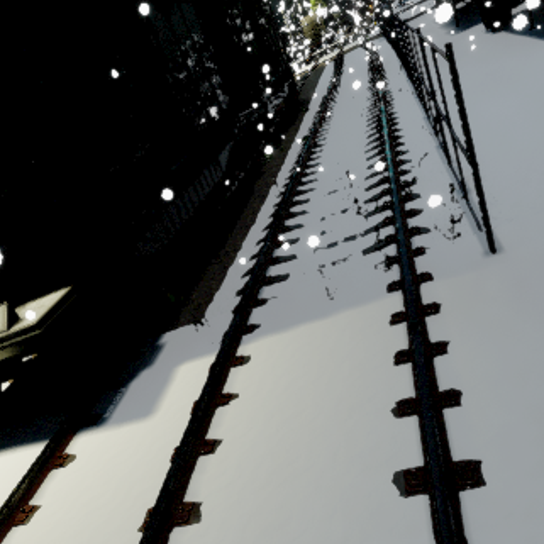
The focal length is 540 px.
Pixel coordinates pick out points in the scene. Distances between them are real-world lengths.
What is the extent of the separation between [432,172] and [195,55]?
7.23m

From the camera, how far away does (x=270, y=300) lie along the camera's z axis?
7492 millimetres

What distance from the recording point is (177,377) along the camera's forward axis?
21.1 ft

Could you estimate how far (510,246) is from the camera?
625 cm

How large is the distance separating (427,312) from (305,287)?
2.30 metres

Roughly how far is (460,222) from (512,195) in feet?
4.73

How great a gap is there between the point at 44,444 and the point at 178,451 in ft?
8.32

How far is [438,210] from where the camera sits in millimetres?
8189

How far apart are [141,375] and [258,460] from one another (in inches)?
117

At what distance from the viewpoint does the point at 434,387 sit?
14.5 feet

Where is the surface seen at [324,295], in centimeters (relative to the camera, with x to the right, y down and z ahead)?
(61, 35, 695)

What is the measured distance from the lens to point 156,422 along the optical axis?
5.56 meters

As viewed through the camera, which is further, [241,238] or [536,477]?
[241,238]

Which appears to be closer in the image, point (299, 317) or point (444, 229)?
point (299, 317)

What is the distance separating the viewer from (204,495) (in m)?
4.19

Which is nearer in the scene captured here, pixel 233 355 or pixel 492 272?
pixel 492 272

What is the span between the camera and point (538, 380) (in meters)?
4.14

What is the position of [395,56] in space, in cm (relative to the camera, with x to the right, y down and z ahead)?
(556, -981, 2939)

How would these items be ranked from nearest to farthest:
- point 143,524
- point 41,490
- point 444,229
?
point 143,524 < point 41,490 < point 444,229

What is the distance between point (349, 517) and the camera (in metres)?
3.47

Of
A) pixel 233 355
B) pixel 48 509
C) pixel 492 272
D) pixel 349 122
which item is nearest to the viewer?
pixel 48 509

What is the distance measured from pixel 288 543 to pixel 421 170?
26.2 ft

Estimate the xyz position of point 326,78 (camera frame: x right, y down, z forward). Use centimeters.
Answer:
(283, -1087, 3535)
